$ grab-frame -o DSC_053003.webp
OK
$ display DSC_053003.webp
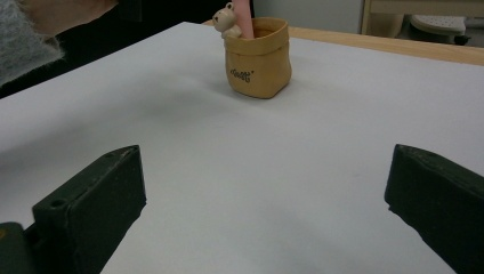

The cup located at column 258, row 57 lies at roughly 0.275 m from the camera.
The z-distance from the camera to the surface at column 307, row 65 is 0.356 m.
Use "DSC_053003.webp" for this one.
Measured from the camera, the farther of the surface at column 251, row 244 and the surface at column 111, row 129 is the surface at column 111, row 129.
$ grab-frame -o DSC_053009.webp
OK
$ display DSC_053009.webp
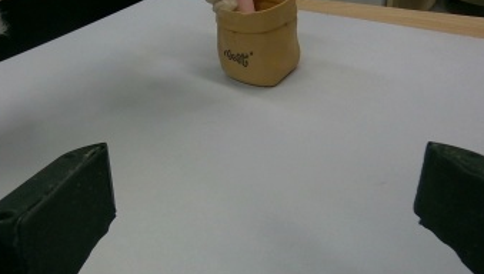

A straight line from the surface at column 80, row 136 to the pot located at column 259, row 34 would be 0.199 m long.
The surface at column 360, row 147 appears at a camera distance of 0.228 m.
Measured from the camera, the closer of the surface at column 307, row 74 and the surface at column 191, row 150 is the surface at column 191, row 150.
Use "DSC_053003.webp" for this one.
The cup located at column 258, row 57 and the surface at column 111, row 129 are 0.211 m apart.
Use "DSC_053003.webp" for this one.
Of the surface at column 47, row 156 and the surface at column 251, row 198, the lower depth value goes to the surface at column 251, row 198.
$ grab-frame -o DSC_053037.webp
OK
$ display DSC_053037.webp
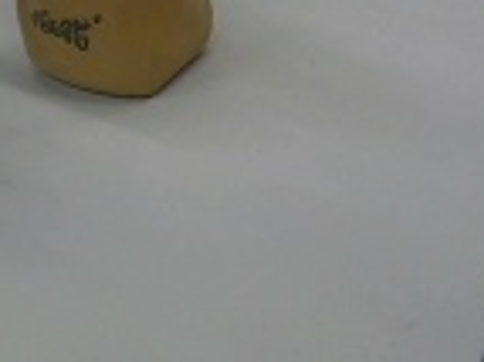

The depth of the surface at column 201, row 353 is 0.208 m.
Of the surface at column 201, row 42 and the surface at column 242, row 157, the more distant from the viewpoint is the surface at column 201, row 42.
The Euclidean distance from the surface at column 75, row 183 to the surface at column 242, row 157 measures 0.061 m.
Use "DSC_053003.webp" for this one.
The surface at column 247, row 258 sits 0.165 m from the camera.
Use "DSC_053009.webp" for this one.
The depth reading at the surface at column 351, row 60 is 0.322 m.
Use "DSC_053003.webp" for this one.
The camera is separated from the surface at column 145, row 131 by 0.306 m.
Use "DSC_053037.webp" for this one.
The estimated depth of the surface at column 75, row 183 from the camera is 0.267 m.
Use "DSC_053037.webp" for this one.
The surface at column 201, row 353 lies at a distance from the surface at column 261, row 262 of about 0.039 m.
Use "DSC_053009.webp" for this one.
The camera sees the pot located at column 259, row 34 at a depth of 0.274 m.
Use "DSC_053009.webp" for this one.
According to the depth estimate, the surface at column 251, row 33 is 0.274 m from the camera.
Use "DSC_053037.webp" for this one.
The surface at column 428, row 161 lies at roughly 0.272 m from the camera.
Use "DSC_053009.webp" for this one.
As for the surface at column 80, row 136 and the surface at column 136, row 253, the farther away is the surface at column 80, row 136.
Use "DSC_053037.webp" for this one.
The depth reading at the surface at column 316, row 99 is 0.303 m.
